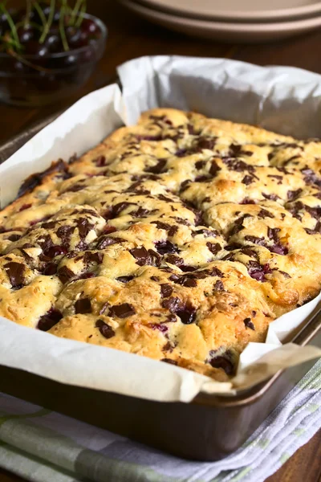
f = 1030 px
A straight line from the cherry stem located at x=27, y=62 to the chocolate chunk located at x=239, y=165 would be 22.2 cm long.
